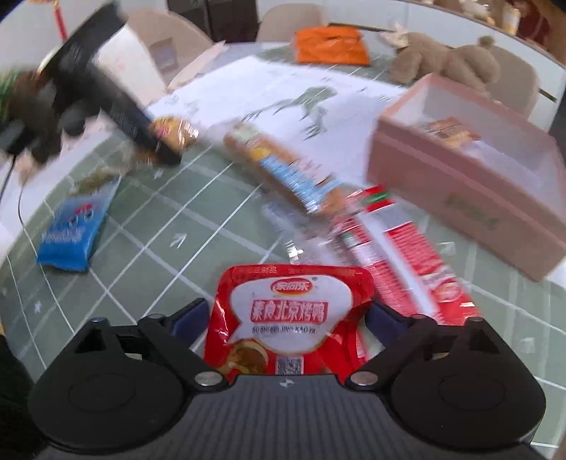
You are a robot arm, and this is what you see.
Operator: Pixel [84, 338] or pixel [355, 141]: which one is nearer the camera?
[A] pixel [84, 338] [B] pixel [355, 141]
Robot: A
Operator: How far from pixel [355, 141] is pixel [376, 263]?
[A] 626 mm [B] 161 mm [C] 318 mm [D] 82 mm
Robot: B
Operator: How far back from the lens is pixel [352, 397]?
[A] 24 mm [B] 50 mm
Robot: B
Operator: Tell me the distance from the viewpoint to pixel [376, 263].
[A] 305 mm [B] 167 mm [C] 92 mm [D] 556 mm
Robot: B
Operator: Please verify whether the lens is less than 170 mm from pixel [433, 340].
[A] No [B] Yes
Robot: B
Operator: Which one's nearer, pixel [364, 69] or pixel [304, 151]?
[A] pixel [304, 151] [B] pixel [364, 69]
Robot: A
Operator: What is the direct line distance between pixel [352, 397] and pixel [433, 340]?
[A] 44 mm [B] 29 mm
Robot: A
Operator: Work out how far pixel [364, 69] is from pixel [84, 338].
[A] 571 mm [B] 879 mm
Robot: A
